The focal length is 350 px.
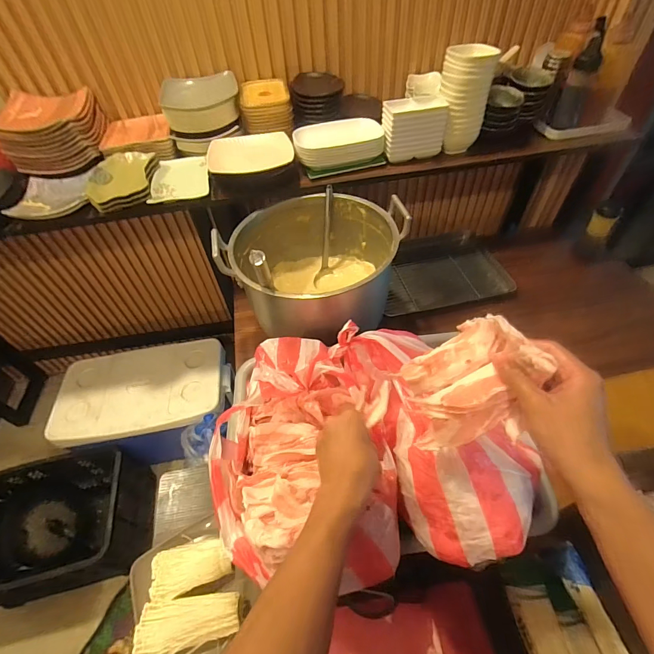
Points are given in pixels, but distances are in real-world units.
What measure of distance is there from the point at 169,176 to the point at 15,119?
0.44m

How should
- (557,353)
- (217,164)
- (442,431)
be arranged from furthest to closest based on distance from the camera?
(217,164)
(442,431)
(557,353)

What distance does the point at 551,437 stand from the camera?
31.5 centimetres

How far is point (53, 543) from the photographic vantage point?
1.21 m

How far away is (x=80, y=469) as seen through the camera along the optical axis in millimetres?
1296

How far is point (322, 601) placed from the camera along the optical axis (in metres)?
0.29

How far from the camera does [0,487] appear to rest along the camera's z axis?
1.22 m

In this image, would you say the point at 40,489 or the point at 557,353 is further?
the point at 40,489

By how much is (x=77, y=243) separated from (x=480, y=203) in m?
1.42

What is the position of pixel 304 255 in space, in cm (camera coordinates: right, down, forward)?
(-6.7, -20.7, 103.0)

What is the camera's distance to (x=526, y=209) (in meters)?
1.45

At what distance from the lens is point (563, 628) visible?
0.51 m

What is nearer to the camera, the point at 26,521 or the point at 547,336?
the point at 547,336

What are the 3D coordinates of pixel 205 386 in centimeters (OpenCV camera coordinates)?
(-44.7, 22.1, 130.5)

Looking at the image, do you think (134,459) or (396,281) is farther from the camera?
(134,459)

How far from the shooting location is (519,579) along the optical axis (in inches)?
22.04

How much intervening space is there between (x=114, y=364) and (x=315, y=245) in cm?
102.3

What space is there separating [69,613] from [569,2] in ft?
7.80

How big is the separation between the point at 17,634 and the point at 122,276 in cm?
124.4

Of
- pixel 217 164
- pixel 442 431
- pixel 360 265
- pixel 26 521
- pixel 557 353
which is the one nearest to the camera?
pixel 557 353

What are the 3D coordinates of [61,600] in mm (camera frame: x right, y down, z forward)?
(-878, 903, 1169)

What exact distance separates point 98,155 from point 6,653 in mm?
1545

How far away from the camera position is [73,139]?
0.89 metres
